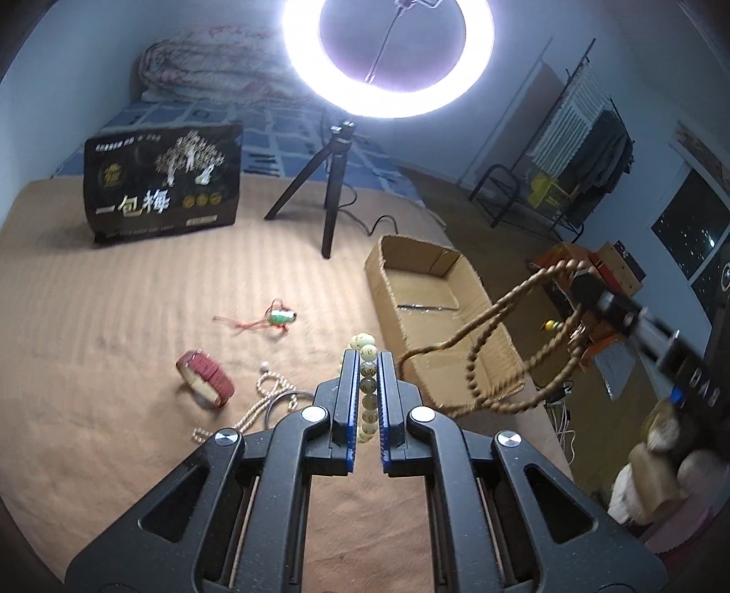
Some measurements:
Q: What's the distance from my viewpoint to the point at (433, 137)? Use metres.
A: Looks like 1.74 m.
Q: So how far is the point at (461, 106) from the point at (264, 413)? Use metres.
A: Straight line: 2.06 m.
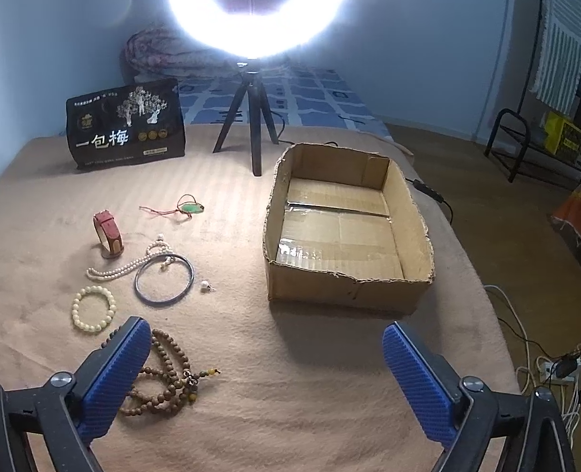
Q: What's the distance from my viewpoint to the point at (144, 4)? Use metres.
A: Looks like 1.00 m.
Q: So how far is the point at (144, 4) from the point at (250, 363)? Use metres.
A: Straight line: 1.66 m.
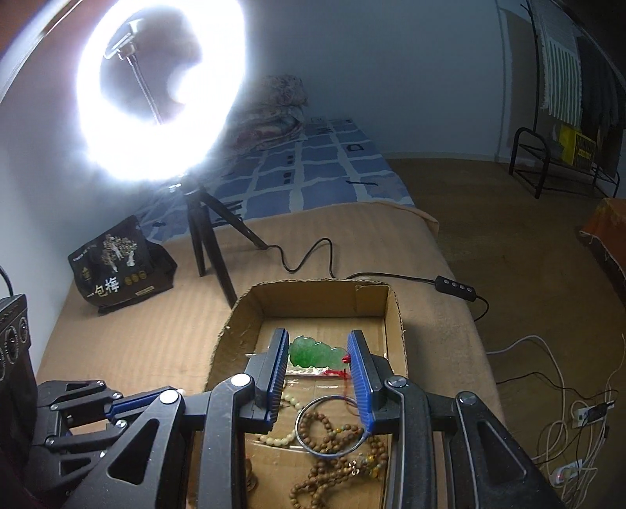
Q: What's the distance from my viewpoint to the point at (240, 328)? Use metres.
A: Looks like 0.26 m.
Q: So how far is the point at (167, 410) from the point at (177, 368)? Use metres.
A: Straight line: 0.28 m.
